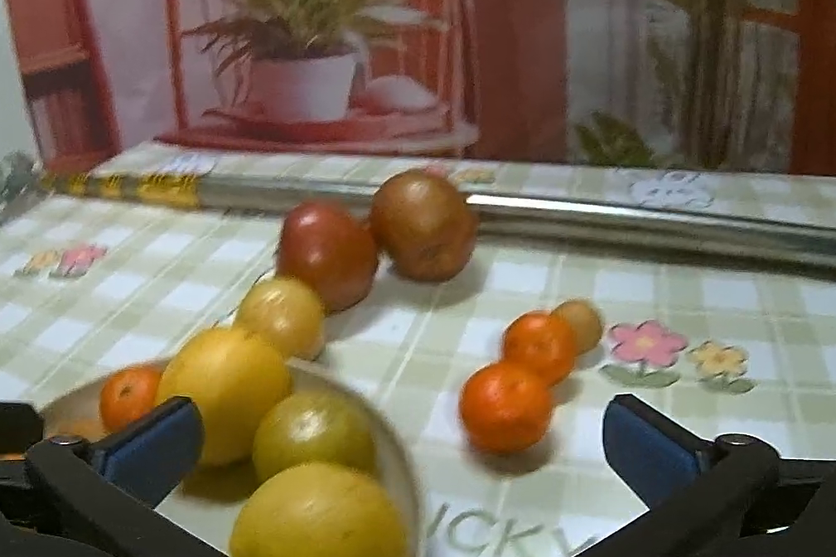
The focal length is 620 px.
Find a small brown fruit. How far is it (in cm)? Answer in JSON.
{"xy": [579, 323], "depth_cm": 28.9}
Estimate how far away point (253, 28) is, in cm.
74.4
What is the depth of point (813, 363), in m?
0.265
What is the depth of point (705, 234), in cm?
35.5
